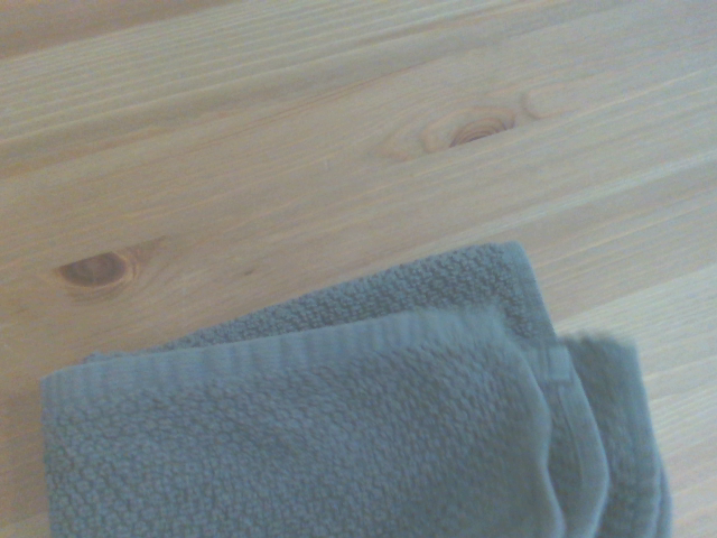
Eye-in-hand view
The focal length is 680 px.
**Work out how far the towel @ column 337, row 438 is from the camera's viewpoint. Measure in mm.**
251 mm.

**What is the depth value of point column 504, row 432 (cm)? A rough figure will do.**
26 cm.

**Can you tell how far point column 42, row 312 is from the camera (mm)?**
274 mm.

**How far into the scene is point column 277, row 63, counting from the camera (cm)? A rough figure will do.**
32 cm.

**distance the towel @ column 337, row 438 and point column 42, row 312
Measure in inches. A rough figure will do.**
5 in.

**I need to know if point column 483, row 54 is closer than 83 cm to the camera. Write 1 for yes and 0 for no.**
1

